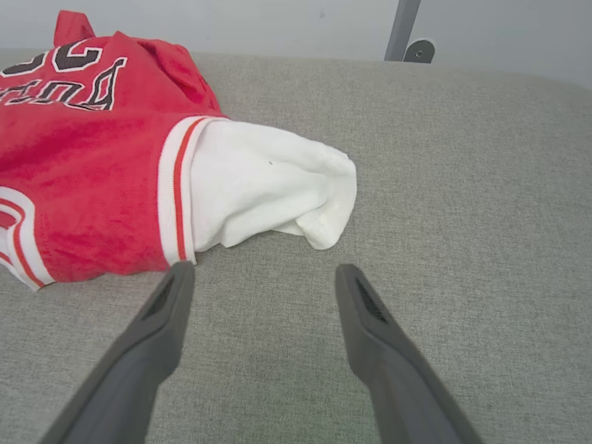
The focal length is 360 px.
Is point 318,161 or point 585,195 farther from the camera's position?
point 585,195

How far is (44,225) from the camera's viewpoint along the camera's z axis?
0.594ft

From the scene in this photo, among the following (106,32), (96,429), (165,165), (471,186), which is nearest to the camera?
(96,429)

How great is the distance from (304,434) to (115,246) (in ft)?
0.448

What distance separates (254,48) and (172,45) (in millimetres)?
283

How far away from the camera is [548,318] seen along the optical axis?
0.223m

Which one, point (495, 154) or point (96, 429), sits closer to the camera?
point (96, 429)

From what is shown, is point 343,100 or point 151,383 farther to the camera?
point 343,100

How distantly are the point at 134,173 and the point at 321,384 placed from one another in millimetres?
152

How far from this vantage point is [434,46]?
59.3 cm

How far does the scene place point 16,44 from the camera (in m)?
0.538

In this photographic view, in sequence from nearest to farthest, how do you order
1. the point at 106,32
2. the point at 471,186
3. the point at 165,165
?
the point at 165,165 < the point at 471,186 < the point at 106,32

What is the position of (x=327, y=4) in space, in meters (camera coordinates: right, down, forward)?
(0.045, -0.311, 0.507)

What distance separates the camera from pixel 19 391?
0.176 meters

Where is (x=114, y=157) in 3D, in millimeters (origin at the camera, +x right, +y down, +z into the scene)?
(-104, -37, 197)

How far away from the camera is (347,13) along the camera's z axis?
51.9 centimetres

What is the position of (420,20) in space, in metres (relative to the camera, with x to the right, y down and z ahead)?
(0.189, -0.307, 0.553)

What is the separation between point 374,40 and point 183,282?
566 millimetres

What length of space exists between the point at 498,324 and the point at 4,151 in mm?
308

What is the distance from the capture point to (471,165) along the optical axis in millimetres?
286

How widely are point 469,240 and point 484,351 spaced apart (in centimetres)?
7.1

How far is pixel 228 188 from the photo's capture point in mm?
196

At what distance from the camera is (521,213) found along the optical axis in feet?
0.867
